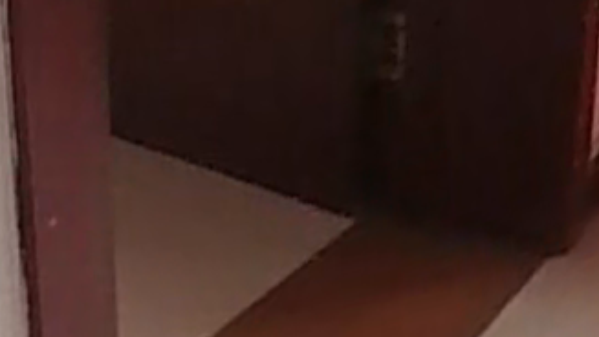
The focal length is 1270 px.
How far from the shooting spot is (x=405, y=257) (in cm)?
158.8

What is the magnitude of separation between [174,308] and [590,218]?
2.039ft

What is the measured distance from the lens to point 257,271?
1.634 meters

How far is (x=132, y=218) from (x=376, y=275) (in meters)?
0.311

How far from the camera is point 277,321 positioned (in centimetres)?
146.5

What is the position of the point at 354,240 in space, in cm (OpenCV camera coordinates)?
(7.2, 9.4, 164.5)

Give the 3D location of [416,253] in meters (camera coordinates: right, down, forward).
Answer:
(0.148, 0.107, 1.590)

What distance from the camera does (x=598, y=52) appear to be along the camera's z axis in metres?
1.735

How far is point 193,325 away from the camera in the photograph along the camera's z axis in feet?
5.037

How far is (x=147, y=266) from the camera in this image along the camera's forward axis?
156.4 cm

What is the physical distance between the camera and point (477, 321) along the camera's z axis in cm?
151.7

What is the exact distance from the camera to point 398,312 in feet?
4.948

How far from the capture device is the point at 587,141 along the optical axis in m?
1.879

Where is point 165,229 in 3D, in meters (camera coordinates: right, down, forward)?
(-0.167, 0.077, 1.619)

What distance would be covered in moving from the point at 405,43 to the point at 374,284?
0.362 m

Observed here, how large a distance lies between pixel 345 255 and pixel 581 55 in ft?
1.528
